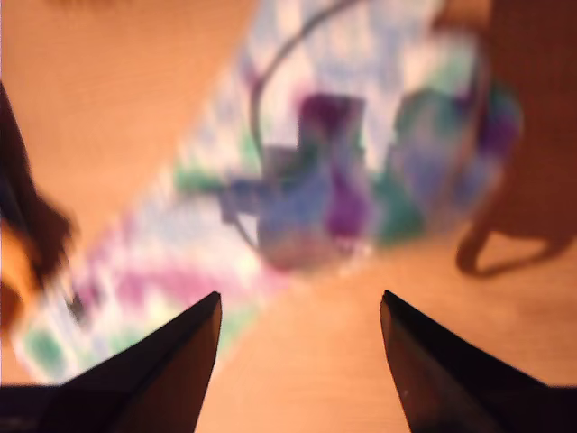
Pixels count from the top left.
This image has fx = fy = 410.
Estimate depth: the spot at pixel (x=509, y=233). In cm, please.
Its depth is about 20.0 cm.
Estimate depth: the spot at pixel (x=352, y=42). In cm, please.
Its depth is about 18.6 cm.
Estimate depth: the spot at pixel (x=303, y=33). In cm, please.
Its depth is about 18.8 cm.
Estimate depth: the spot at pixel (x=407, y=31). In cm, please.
Its depth is about 18.3 cm.
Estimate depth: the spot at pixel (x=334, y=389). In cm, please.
Its depth is about 23.5 cm.
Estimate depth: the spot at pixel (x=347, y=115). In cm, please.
Its depth is about 19.5 cm.
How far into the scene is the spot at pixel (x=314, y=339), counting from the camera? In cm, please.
It's roughly 22.9 cm from the lens.
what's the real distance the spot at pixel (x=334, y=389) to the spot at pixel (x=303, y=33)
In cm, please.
Estimated: 18.9 cm.
